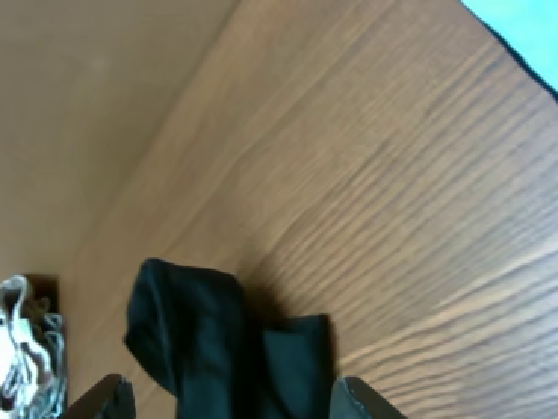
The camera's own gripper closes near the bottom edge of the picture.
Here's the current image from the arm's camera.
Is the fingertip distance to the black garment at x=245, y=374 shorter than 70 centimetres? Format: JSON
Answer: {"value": true}
